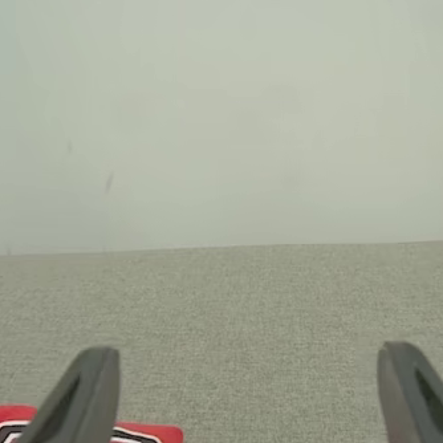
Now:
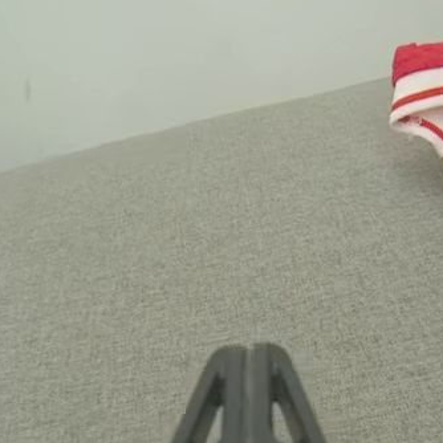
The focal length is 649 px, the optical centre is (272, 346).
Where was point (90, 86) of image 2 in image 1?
[170, 191]
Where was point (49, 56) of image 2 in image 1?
[140, 158]
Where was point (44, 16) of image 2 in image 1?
[144, 125]
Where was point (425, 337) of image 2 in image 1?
out of view
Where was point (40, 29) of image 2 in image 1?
[138, 135]
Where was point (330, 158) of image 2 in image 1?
[380, 315]
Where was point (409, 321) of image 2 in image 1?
out of view
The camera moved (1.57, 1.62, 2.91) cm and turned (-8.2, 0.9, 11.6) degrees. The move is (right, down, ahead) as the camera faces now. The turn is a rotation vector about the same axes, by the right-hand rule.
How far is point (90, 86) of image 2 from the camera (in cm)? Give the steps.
Match in image 1: (170, 191)
Lens distortion: small
With the camera's turn undone = (170, 191) rotated by (8.2, -0.9, -11.6) degrees = (115, 115)
Parallax in y = 115 - 86 = 29 px
Pixels from centre = 115 - 346 = -231 px
Depth = (focal length * move down - pixels from centre * move ahead) / parallax = (649 * 1.62 - (-231) * 2.91) / 29 = (1051.38 - (-672.21)) / 29 = 1723.59 / 29 = 59.4 cm
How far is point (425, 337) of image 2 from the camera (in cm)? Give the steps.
Match in image 1: out of view, so can't triangulate
Depth: about 23.3 cm
